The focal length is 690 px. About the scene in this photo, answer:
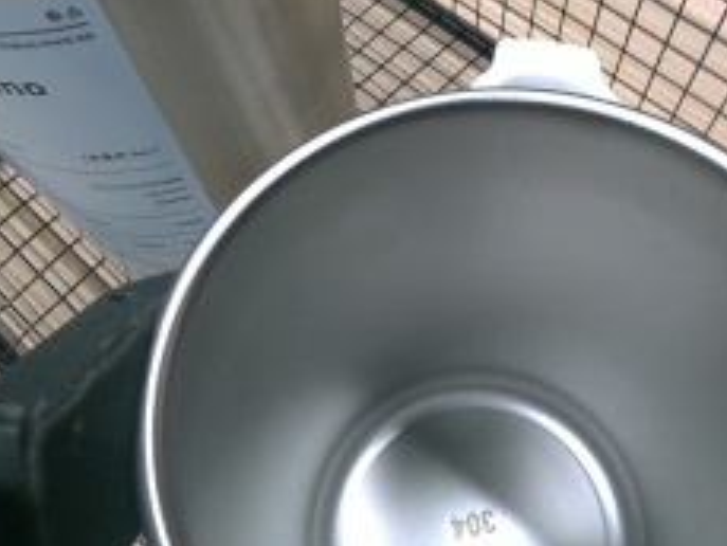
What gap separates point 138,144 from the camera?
138 millimetres

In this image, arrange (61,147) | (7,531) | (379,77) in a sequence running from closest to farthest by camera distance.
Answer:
(7,531) → (61,147) → (379,77)

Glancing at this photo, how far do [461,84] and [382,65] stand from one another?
0.109 feet

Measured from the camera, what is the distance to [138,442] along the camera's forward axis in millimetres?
73

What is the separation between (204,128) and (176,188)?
19 millimetres

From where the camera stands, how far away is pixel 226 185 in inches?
6.26

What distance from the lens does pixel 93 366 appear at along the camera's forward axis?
0.223ft

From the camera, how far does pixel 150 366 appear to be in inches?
2.92

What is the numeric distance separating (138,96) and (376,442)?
2.89 inches

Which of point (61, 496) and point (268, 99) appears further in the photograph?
point (268, 99)

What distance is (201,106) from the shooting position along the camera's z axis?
0.444 feet

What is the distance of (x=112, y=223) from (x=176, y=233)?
1.4 cm

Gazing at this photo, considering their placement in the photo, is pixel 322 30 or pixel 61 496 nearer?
pixel 61 496

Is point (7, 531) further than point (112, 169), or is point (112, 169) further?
point (112, 169)

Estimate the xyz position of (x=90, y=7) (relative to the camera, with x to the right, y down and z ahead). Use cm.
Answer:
(-4.1, -4.0, 10.9)

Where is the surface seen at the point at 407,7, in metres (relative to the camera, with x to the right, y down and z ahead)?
(0.019, -0.113, 0.289)

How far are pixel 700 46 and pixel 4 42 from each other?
0.850 feet

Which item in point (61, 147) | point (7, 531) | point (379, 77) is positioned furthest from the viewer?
point (379, 77)

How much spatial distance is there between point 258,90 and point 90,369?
0.088 m

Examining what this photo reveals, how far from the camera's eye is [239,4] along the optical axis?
12.3cm

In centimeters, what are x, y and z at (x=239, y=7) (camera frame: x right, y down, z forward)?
(-2.1, -4.7, 12.4)

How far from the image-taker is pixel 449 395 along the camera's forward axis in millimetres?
117

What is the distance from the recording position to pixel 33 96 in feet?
0.407
